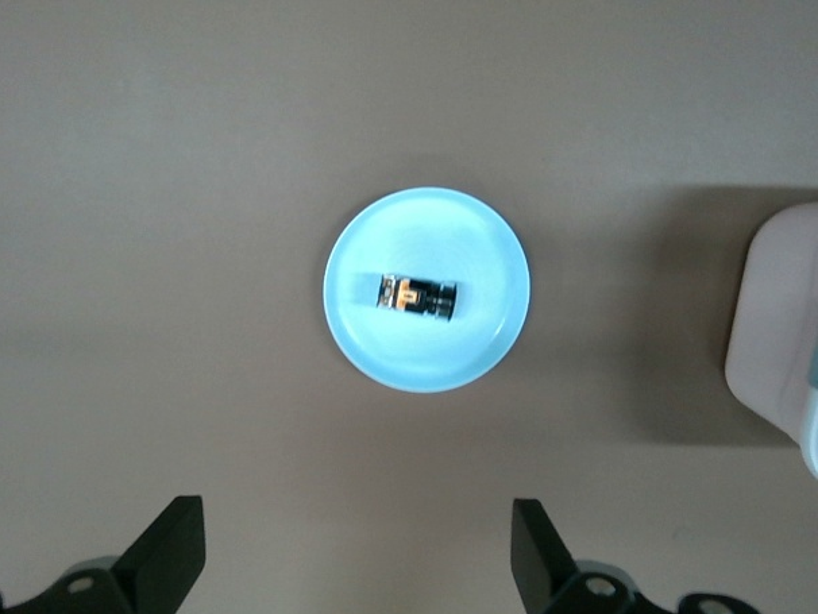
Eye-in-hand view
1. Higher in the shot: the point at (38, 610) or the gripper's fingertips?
The gripper's fingertips
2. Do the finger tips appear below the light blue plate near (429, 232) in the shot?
Yes
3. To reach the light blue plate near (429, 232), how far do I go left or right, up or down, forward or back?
Right 1.8 inches, up 4.8 inches and forward 12.6 inches
